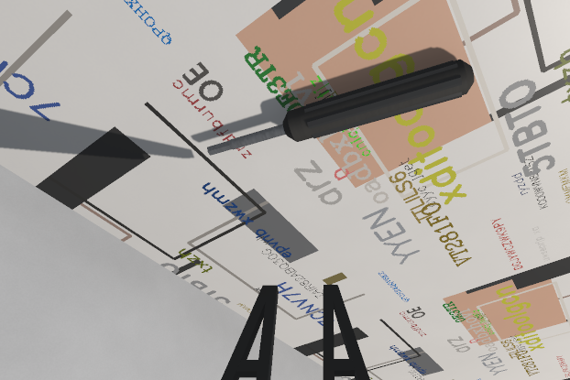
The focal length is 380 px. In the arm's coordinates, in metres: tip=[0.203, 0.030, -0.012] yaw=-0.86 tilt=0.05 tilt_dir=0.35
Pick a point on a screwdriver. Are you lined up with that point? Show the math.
Screwdriver: at (366, 104)
Going straight down, the gripper lands at: (304, 178)
Gap right in the image: about 0.024 m
Gap up in the image: about 0.043 m
Image right, in the arm's axes = (cos(yaw), sin(yaw)) = (cos(-0.86), sin(-0.86)) = (0.652, -0.758)
Image up, in the arm's axes = (-sin(yaw), cos(yaw)) = (0.758, 0.652)
Move = gap right * image right + gap up * image up = 0.024 * (0.652, -0.758) + 0.043 * (0.758, 0.652) = (0.048, 0.010) m
New position = tip + move = (0.203, 0.030) + (0.048, 0.010) = (0.251, 0.040) m
Length of the move = sqrt(0.048^2 + 0.010^2) = 0.049 m
Lined up (within 0.02 m)? 0.049 >= 0.02, so no
